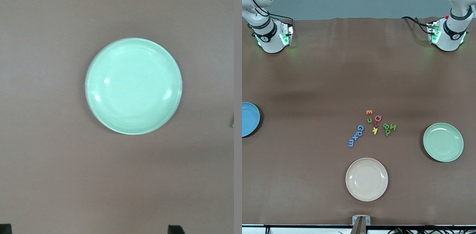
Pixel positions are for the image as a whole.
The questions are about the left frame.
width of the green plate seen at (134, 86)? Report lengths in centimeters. 20.4 centimeters
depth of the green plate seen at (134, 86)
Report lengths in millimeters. 576 millimeters
